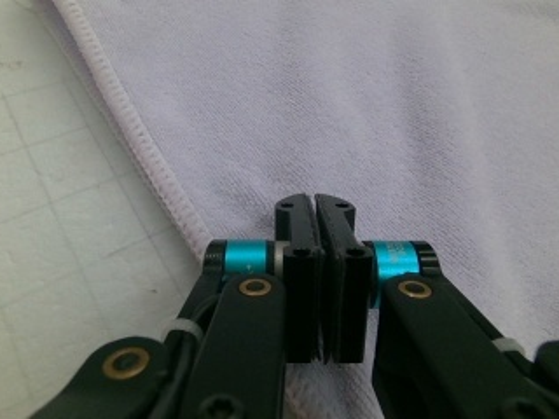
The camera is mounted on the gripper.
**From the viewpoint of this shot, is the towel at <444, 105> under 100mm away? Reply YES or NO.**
NO

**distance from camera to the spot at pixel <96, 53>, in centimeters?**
13cm or so.

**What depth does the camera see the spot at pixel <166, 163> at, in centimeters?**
It's 11cm away.

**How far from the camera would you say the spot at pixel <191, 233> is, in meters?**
Depth: 0.11m.

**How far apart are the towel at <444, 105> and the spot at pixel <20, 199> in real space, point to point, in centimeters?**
I'd say 16cm.

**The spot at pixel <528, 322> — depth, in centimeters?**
10cm.

